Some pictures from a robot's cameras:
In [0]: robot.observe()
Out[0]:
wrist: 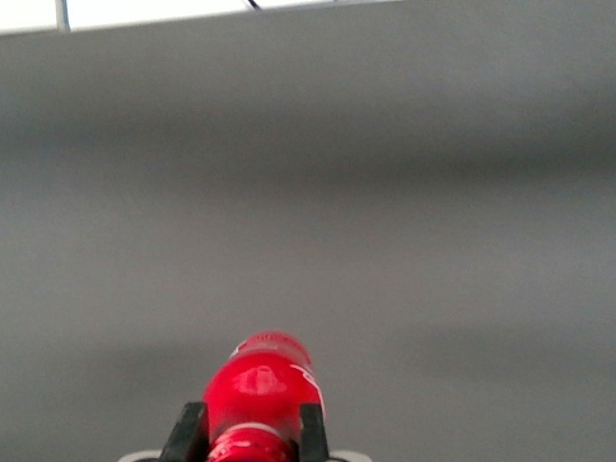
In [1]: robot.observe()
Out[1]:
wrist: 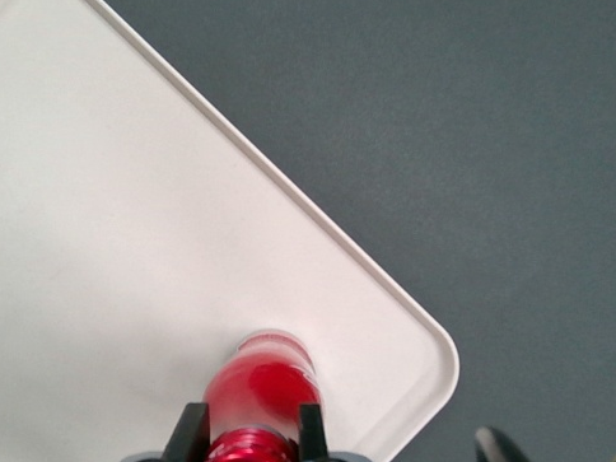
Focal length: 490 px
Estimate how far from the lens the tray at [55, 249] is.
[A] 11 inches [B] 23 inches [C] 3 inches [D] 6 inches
A
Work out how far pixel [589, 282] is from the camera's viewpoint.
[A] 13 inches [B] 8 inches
A
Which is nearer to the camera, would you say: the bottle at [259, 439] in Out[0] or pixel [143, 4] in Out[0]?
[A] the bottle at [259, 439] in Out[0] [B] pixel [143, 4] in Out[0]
A
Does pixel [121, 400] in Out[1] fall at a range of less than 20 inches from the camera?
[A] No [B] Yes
B
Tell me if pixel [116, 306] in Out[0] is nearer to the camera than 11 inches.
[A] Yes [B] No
B
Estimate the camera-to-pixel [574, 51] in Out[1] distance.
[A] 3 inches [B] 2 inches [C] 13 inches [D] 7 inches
C
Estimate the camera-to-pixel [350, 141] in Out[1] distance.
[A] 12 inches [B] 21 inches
A
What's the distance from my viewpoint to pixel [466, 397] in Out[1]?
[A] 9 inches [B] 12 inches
B
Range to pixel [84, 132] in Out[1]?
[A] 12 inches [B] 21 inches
A
